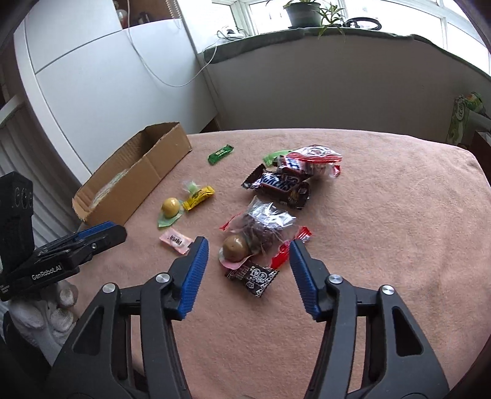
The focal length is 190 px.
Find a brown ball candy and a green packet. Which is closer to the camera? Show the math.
Brown ball candy: at (236, 248), depth ~ 17.1 cm
Green packet: at (222, 153), depth ~ 31.6 cm
Depths: 17.1 < 31.6
Answer: brown ball candy
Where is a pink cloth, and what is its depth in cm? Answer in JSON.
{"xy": [404, 216], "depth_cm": 15.3}
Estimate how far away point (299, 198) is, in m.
0.203
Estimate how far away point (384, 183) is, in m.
0.189
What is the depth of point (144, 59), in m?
0.427
